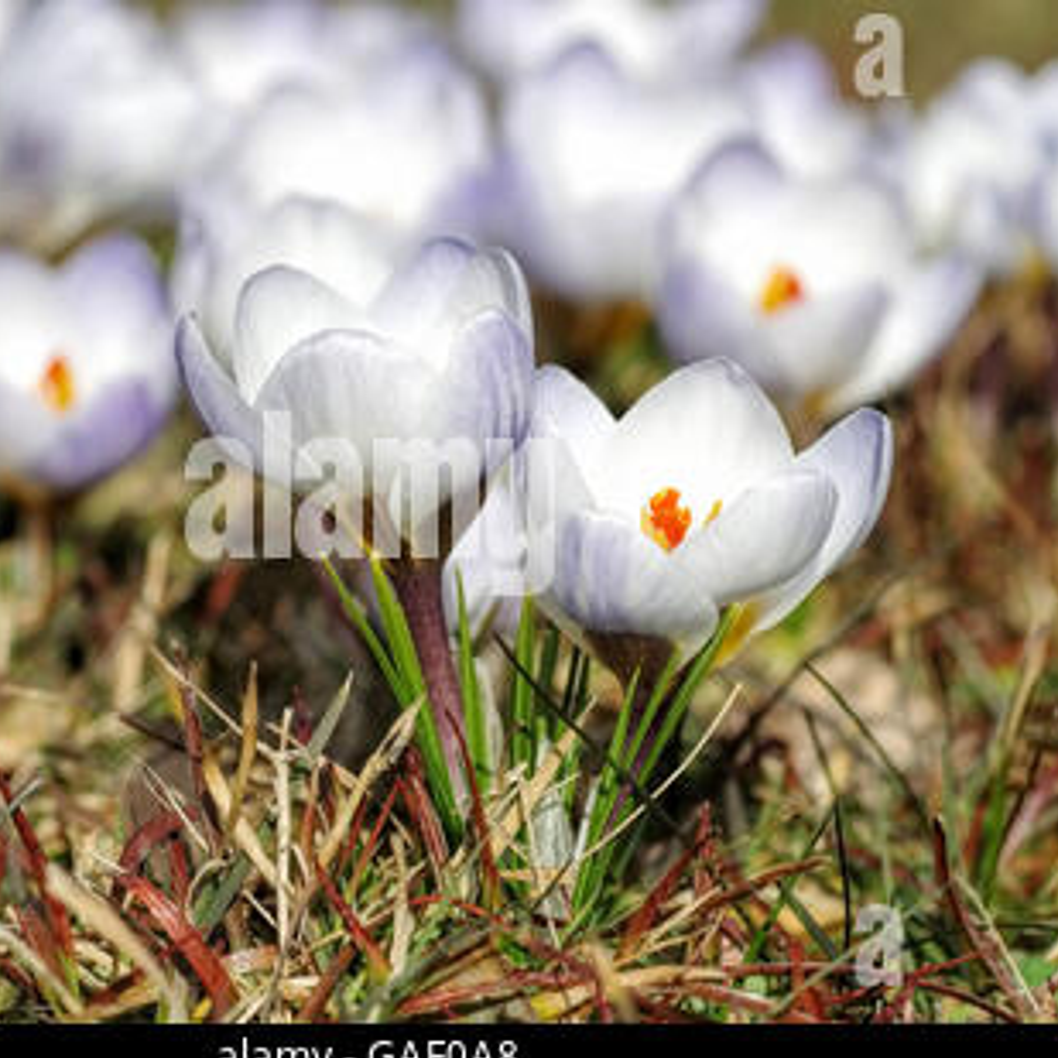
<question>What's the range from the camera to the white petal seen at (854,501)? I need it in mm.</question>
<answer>373 millimeters</answer>
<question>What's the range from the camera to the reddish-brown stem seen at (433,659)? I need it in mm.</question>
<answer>387 millimeters</answer>
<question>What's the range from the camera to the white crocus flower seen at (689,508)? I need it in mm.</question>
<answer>386 millimeters</answer>
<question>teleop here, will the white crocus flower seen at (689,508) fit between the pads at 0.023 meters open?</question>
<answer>no</answer>
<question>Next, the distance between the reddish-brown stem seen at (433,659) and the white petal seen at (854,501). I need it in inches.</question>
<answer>2 inches</answer>
